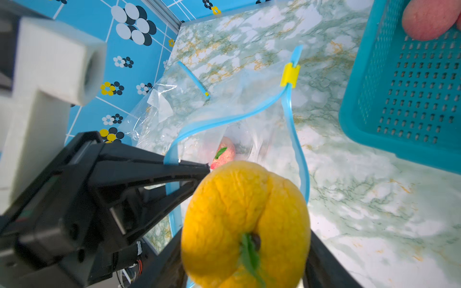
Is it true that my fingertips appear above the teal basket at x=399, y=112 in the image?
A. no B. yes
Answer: A
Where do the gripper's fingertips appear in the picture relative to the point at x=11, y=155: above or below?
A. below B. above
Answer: A
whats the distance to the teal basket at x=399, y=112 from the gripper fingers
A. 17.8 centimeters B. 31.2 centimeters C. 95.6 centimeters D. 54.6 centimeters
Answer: B
